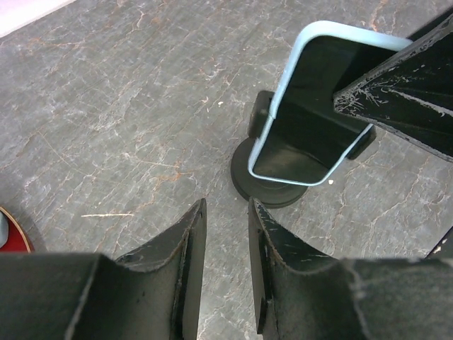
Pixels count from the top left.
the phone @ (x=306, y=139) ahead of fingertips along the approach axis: 9 cm.
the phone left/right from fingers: 6 cm right.
